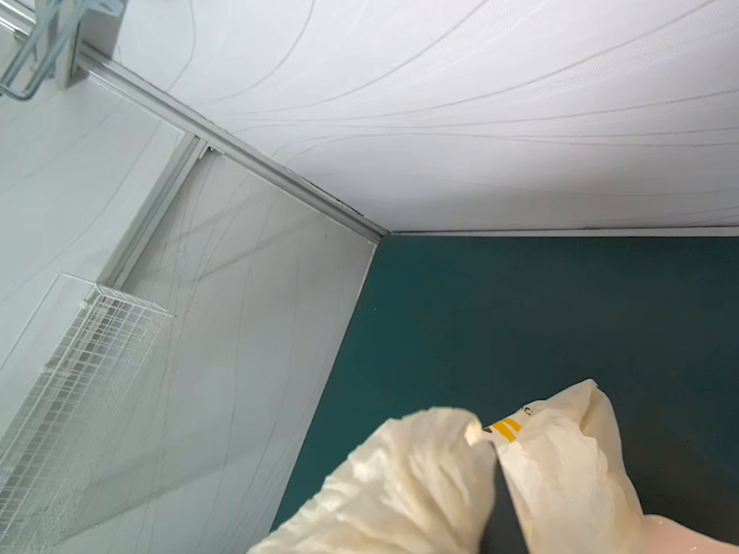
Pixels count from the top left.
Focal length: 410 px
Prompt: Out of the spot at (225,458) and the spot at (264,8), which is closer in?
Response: spot at (264,8)

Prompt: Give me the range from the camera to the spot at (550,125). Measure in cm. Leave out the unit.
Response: 36.3

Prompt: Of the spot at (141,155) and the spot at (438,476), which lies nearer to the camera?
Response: spot at (438,476)

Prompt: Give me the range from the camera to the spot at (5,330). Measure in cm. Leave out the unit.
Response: 69.1

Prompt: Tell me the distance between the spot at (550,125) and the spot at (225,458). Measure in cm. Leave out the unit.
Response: 78.0

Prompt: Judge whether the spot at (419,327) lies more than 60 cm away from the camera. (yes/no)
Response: yes

